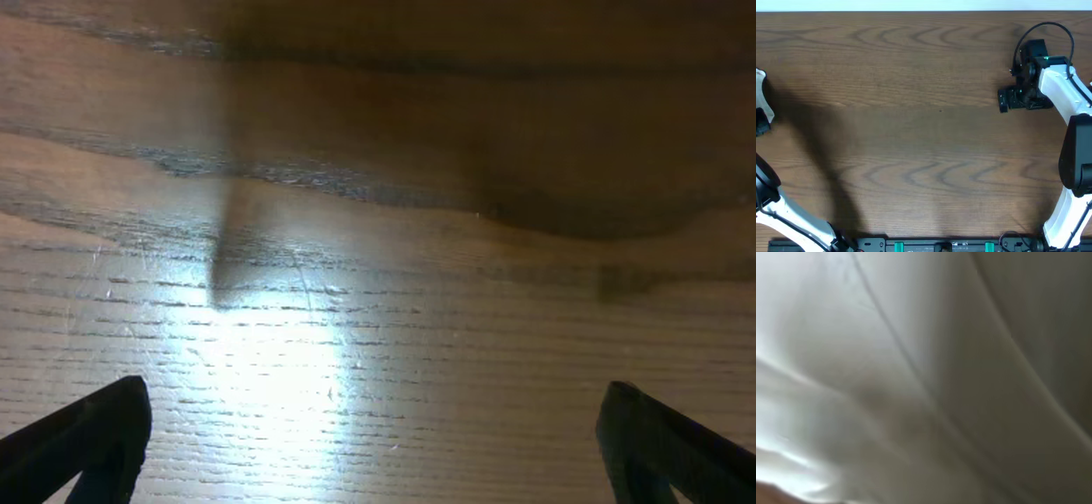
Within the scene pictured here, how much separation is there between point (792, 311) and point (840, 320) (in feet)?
0.050

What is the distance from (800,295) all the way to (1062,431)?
87 millimetres

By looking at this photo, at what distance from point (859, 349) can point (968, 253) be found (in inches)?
1.63

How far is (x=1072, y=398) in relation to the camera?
9.5 cm

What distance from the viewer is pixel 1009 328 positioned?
0.314 feet

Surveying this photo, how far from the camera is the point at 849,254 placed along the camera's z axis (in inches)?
4.04

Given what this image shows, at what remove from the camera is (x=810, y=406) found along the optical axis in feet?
0.361

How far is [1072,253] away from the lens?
91mm

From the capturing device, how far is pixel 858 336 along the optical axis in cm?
10.5

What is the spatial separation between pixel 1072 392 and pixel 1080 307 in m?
0.024

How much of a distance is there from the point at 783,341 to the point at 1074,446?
92 mm

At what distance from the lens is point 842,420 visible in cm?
10.8

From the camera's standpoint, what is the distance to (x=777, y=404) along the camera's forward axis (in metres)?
0.111

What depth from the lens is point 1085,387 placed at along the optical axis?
0.309 ft

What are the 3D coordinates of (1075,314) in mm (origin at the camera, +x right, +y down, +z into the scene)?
(42, -18, 93)

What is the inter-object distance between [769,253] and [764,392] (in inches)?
1.66

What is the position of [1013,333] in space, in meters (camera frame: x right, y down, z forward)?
(0.025, -0.012, 0.096)

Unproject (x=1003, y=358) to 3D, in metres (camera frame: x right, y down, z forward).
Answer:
(0.022, -0.005, 0.097)
